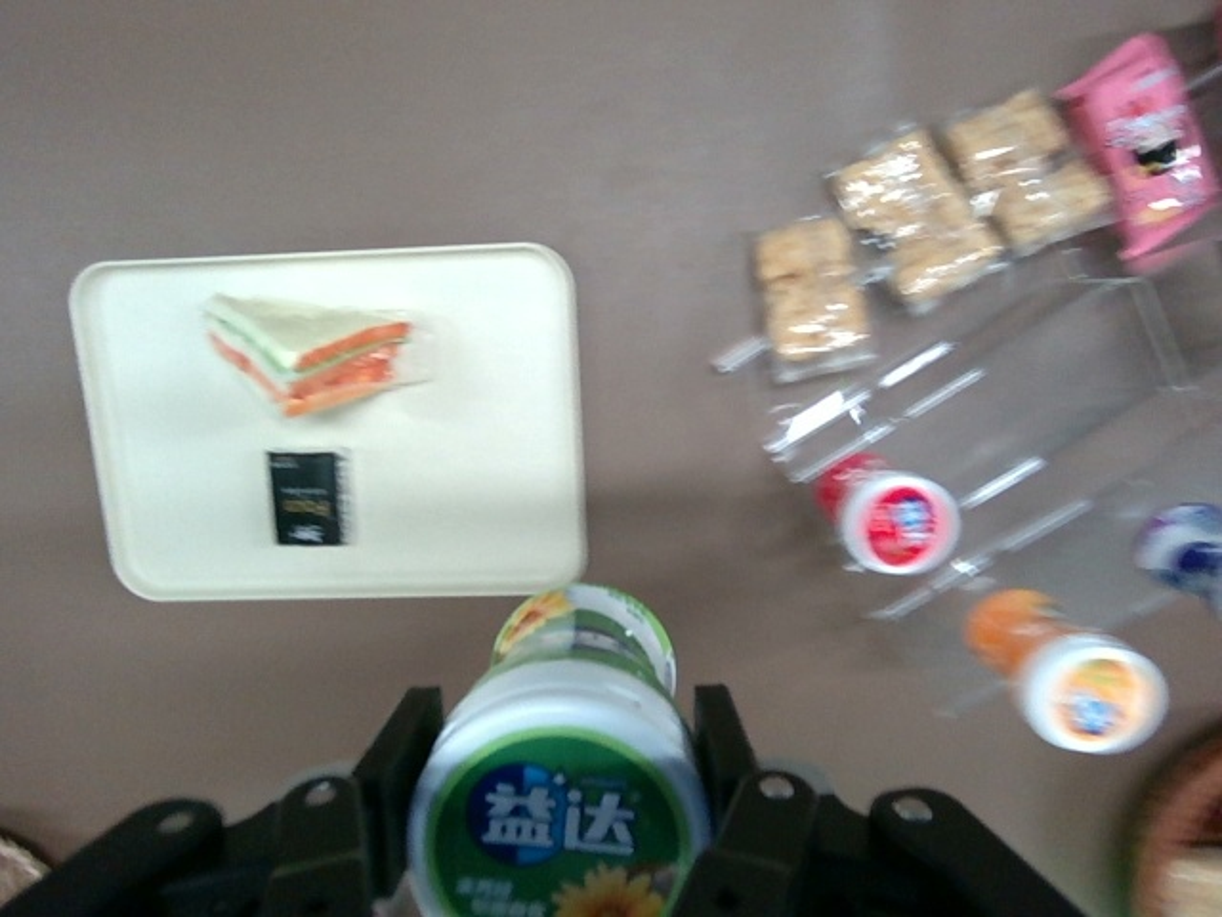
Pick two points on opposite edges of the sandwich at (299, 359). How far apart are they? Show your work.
True size ≈ 12.4 cm
Opposite edges: (214, 349), (396, 371)
Size in pixels = sqrt((396 - 214)^2 + (371 - 349)^2) = 183 px
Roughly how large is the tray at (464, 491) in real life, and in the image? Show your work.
True size ≈ 39.0 cm
Opposite edges: (92, 437), (578, 416)
Size in pixels = sqrt((578 - 92)^2 + (437 - 416)^2) = 486 px
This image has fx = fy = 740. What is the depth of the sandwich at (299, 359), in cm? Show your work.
Depth = focal length * true size / size in pixels = 740 * 12.4 / 183 = 50.1 cm
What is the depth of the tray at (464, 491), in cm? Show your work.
Depth = focal length * true size / size in pixels = 740 * 39.0 / 486 = 59.4 cm
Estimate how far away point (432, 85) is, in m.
0.53
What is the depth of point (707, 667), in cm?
59.4
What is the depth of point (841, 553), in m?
0.57
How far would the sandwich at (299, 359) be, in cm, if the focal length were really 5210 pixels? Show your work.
Depth = focal length * true size / size in pixels = 5210 * 12.4 / 183 = 353.0 cm
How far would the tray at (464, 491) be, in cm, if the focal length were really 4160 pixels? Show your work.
Depth = focal length * true size / size in pixels = 4160 * 39.0 / 486 = 333.8 cm
